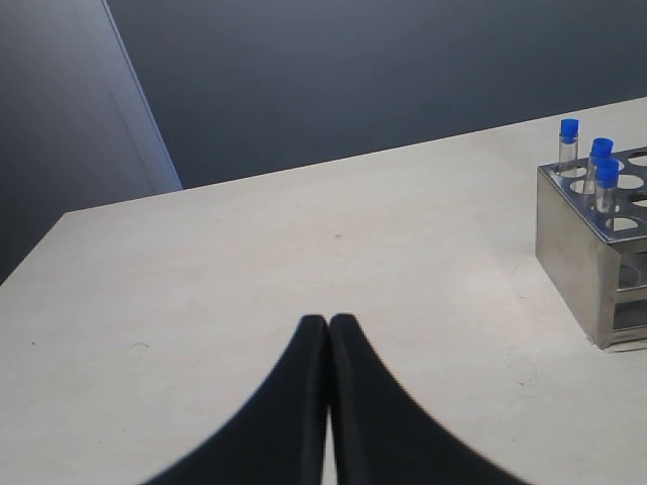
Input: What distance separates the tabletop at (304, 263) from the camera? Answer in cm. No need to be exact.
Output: 49 centimetres
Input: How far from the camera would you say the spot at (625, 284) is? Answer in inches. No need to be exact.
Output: 13 inches
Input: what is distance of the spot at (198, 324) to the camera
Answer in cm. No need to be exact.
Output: 45 centimetres
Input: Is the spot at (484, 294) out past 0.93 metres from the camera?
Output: no
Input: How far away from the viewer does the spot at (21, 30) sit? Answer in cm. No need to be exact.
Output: 79 centimetres
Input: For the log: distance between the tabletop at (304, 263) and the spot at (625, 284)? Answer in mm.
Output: 273 millimetres
